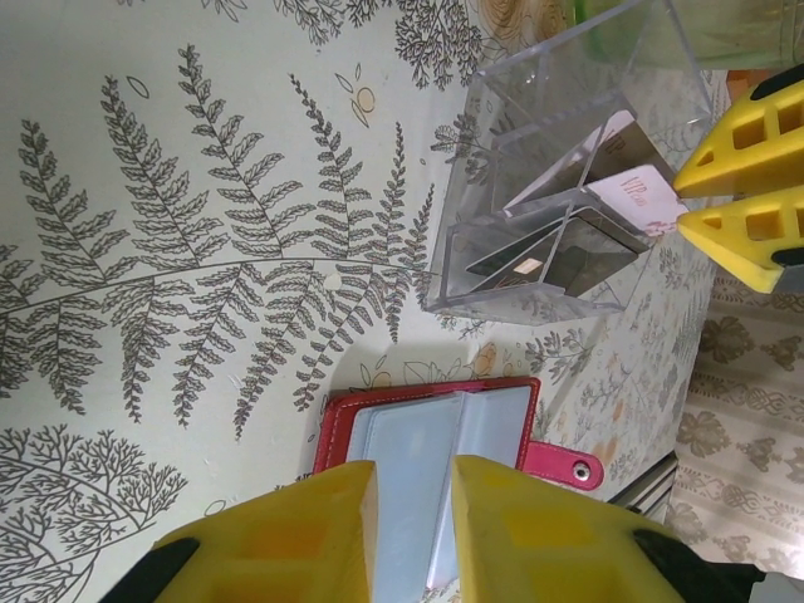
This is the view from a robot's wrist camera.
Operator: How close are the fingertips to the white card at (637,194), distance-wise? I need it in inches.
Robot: 5.5
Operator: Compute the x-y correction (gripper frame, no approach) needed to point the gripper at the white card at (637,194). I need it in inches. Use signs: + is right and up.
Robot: (3.3, 1.2)
